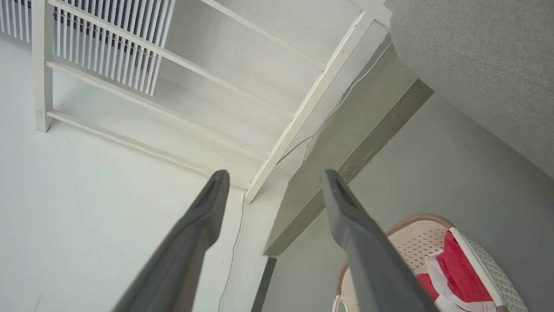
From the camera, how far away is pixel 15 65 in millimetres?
793

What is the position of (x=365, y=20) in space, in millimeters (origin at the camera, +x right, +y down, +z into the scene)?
(253, -388, 672)

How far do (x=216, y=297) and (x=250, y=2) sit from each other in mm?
1183

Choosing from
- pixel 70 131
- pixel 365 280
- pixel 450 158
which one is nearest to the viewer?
pixel 365 280

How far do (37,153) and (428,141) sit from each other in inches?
50.90

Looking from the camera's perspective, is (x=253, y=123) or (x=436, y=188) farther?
(x=253, y=123)

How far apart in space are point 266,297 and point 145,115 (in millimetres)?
961

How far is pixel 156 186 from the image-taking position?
937 mm

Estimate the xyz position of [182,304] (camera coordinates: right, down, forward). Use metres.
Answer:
(-0.026, 0.041, 0.062)

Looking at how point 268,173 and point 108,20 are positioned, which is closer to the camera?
point 108,20

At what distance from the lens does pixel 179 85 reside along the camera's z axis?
998mm

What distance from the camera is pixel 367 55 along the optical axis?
0.92 m

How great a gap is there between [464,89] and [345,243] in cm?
30.3

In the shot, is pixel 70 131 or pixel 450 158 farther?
pixel 70 131

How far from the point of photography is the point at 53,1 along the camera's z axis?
59.9cm

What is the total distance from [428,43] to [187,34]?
0.85 metres

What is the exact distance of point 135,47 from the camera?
721mm

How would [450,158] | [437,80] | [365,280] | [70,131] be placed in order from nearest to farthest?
[365,280], [437,80], [450,158], [70,131]

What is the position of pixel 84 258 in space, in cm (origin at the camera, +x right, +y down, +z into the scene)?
(-71.7, 38.3, 81.0)

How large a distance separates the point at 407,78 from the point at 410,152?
213 millimetres

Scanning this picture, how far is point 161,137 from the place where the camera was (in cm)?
95.9

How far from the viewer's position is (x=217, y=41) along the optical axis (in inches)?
35.48

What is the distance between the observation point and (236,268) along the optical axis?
3.369 feet
